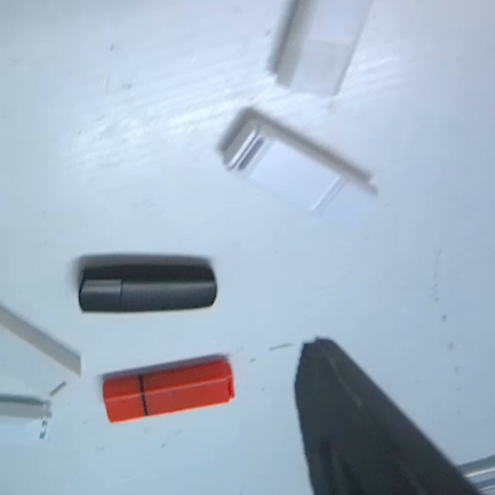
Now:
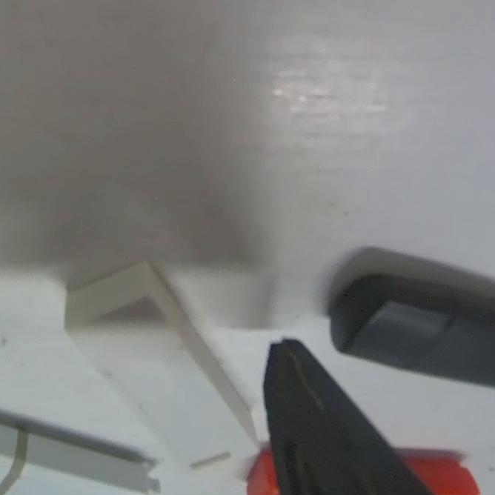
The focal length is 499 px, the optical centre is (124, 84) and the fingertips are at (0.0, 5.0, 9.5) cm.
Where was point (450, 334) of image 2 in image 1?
[126, 289]
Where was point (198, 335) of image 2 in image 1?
[22, 320]
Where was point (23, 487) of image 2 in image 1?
out of view
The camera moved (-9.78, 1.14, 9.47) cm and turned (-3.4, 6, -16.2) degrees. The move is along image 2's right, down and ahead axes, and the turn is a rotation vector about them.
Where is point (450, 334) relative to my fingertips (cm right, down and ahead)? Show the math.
Match in image 1: (126, 289)
Lens distortion: small
With the camera's turn undone = (126, 289) rotated by (3.4, -6, 16.2) degrees = (22, 243)
Parallax in x = 22 - 450 = -428 px
Pixels from centre = 22 - 124 = -102 px
Depth = (focal length * move right - pixels from centre * move ahead) / parallax = (499 * (-9.78) - (-102) * 9.47) / (-428) = (-4880.22 - (-965.94)) / (-428) = -3914.28 / (-428) = 9.1 cm
Right of the camera ≈ 6.0 cm
Down from the camera ≈ 4.3 cm
Offset = (right, down, depth) - fingertips = (6.0, 4.3, 9.1) - (0.0, 5.0, 9.5) = (6.0, -0.7, -0.4) cm
Between the fingers? no
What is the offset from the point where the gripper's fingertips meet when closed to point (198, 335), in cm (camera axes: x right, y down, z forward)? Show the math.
Match in image 1: (22, 320)
Lens distortion: small
With the camera's turn undone = (22, 320) rotated by (3.4, -6, 16.2) degrees = (-89, 247)
Parallax in x = -89 - 198 = -287 px
Pixels from centre = -89 - 124 = -213 px
Depth = (focal length * move right - pixels from centre * move ahead) / parallax = (499 * (-9.78) - (-213) * 9.47) / (-287) = (-4880.22 - (-2017.11)) / (-287) = -2863.11 / (-287) = 10.0 cm
Right of the camera ≈ 1.5 cm
Down from the camera ≈ 4.7 cm
Offset = (right, down, depth) - fingertips = (1.5, 4.7, 10.0) - (0.0, 5.0, 9.5) = (1.5, -0.3, 0.5) cm
Between the fingers? maybe
